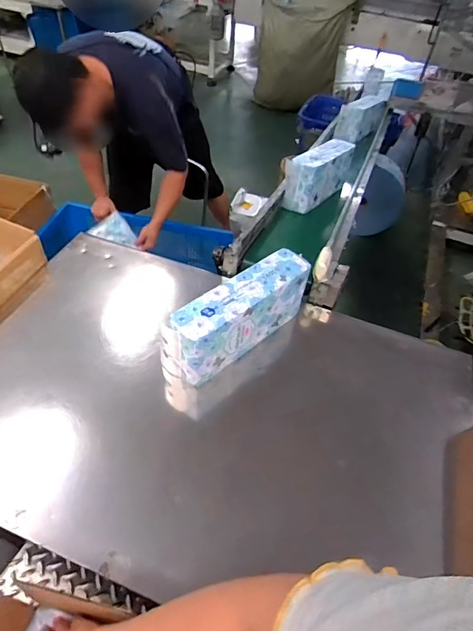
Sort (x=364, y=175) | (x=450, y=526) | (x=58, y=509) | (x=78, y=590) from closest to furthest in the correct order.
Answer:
(x=58, y=509), (x=450, y=526), (x=78, y=590), (x=364, y=175)

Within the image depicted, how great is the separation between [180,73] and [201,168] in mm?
418

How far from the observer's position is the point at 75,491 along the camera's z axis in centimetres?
72.6

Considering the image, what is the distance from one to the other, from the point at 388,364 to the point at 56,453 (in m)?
0.78

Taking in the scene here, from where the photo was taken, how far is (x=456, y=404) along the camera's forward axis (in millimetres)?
930

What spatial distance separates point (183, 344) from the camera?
786 mm

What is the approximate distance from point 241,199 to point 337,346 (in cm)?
62.9

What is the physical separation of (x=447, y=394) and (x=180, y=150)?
1.19 metres

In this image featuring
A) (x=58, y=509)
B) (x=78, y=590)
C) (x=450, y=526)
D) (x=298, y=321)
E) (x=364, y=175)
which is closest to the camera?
(x=58, y=509)

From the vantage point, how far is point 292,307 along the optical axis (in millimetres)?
1014

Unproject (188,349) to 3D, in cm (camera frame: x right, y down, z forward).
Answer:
(-9.3, 6.6, 78.8)

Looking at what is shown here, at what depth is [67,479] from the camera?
74.1cm

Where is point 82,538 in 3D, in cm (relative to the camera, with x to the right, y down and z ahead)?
(-25.4, 36.9, 67.4)

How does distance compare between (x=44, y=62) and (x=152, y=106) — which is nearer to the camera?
(x=44, y=62)

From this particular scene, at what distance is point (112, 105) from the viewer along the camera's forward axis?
4.357ft

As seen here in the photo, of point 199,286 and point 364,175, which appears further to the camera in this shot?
point 364,175

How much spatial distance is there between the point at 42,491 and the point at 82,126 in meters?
1.14

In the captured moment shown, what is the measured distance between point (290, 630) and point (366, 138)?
2275 mm

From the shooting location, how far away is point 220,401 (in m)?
1.00

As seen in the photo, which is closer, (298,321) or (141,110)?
(298,321)

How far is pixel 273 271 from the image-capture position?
0.92m

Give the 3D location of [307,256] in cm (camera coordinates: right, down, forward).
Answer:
(26.3, -22.0, 150.3)

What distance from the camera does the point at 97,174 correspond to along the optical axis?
5.721ft
